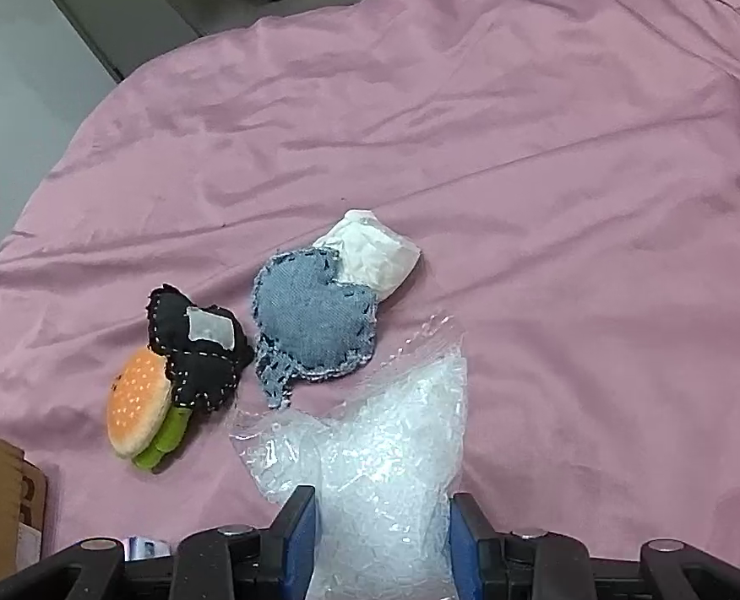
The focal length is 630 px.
The surface at (241,35) appears at a camera distance of 21.6 inches.
The surface at (527,40) sits deeper in the scene than the surface at (394,285), by 3.0 inches.
The actual distance between the surface at (710,311) and the surface at (433,91) is close to 8.7 inches.
By my estimate, the surface at (710,311) is 8.4 inches from the camera.
The Euclidean distance from the surface at (432,101) to the surface at (527,40) measures 2.8 inches.
The camera sees the surface at (674,211) at a depth of 9.6 inches.
From the lens, the surface at (433,91) is about 14.5 inches away.
